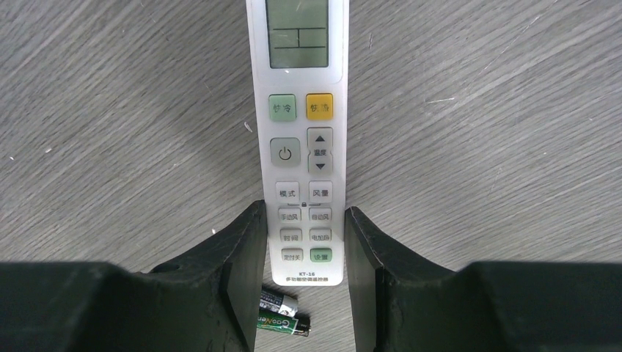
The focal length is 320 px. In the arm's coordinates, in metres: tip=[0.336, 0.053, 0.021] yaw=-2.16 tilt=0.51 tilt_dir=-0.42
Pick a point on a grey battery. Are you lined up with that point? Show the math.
Grey battery: pixel (279, 303)
Spot straight below the gripper: (306, 212)
Error right in the image ≈ -0.016 m
Error up in the image ≈ -0.062 m
Image right, in the arm's axes = (cos(yaw), sin(yaw)) = (cos(-2.16), sin(-2.16)) = (-0.556, -0.831)
Image up, in the arm's axes = (-sin(yaw), cos(yaw)) = (0.831, -0.556)
Move = error right * image right + error up * image up = -0.016 * (-0.556, -0.831) + (-0.062) * (0.831, -0.556) = (-0.043, 0.048) m
New position = tip + move = (0.336, 0.053) + (-0.043, 0.048) = (0.293, 0.101) m
Distance to move = sqrt((-0.043)^2 + 0.048^2) = 0.064 m
Lined up (within 0.02 m)? 0.064 >= 0.02, so no
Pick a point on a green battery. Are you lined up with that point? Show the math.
Green battery: pixel (273, 322)
Spot straight below the gripper: (306, 212)
Error right in the image ≈ -0.021 m
Error up in the image ≈ -0.078 m
Image right, in the arm's axes = (cos(yaw), sin(yaw)) = (cos(-2.16), sin(-2.16)) = (-0.556, -0.831)
Image up, in the arm's axes = (-sin(yaw), cos(yaw)) = (0.831, -0.556)
Move = error right * image right + error up * image up = -0.021 * (-0.556, -0.831) + (-0.078) * (0.831, -0.556) = (-0.053, 0.061) m
New position = tip + move = (0.336, 0.053) + (-0.053, 0.061) = (0.283, 0.114) m
Distance to move = sqrt((-0.053)^2 + 0.061^2) = 0.081 m
Lined up (within 0.02 m)? 0.081 >= 0.02, so no
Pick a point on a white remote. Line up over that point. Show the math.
White remote: pixel (296, 27)
Spot straight below the gripper: (306, 212)
Error right in the image ≈ -0.002 m
Error up in the image ≈ 0.078 m
Image right, in the arm's axes = (cos(yaw), sin(yaw)) = (cos(-2.16), sin(-2.16)) = (-0.556, -0.831)
Image up, in the arm's axes = (-sin(yaw), cos(yaw)) = (0.831, -0.556)
Move = error right * image right + error up * image up = -0.002 * (-0.556, -0.831) + 0.078 * (0.831, -0.556) = (0.066, -0.042) m
New position = tip + move = (0.336, 0.053) + (0.066, -0.042) = (0.402, 0.011) m
Distance to move = sqrt(0.066^2 + (-0.042)^2) = 0.078 m
Lined up already (within 0.02 m)? 0.078 >= 0.02, so no
